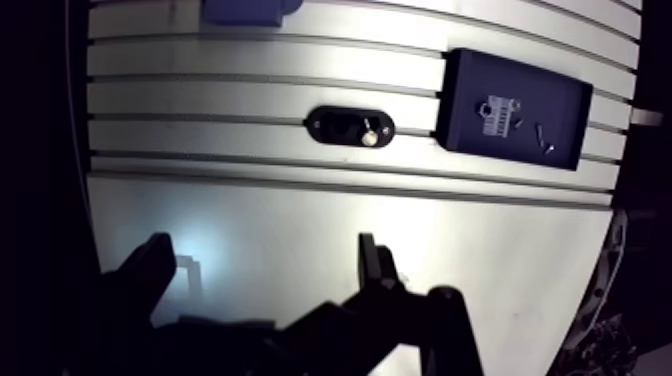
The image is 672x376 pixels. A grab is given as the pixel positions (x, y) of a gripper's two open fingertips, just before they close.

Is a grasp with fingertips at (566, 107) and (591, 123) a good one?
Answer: Yes

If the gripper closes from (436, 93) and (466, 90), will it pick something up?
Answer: Yes

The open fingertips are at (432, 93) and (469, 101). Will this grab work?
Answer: Yes

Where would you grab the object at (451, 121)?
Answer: [[436, 95], [465, 100]]

